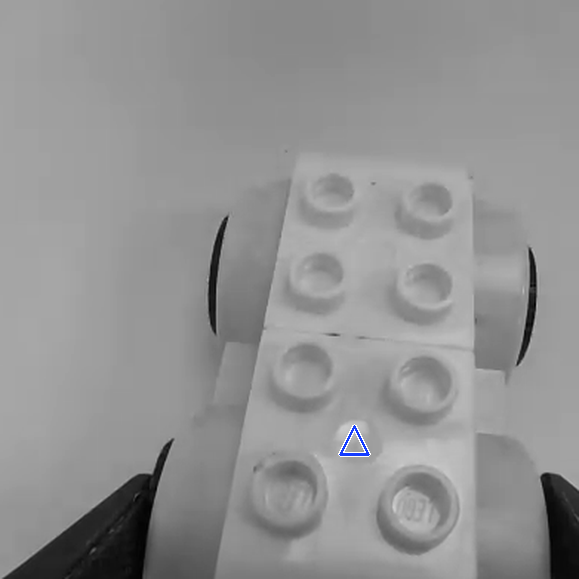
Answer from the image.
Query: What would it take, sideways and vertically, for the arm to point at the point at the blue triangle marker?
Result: 0 centimeters right, 2 centimeters up
